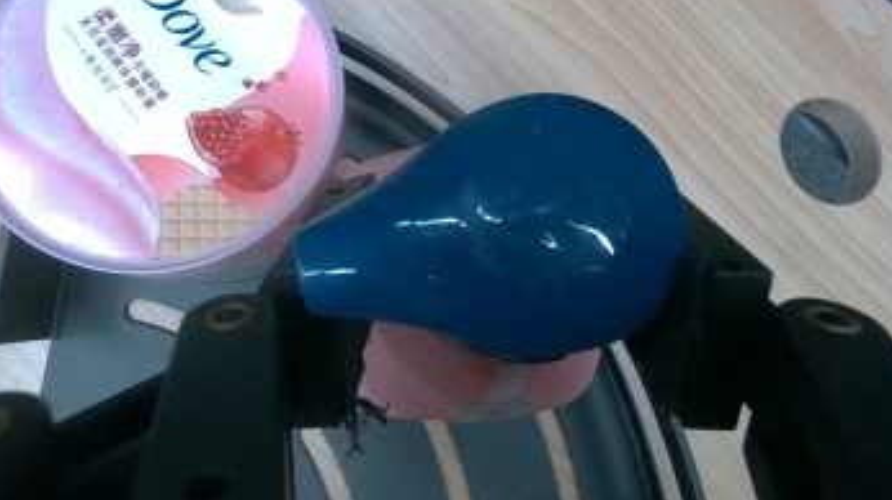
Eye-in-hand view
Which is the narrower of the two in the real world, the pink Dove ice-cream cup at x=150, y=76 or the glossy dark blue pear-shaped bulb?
The glossy dark blue pear-shaped bulb.
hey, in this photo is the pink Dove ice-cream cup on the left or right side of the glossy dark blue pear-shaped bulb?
Left.
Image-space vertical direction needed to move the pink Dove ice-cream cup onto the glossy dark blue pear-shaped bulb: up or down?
Down.
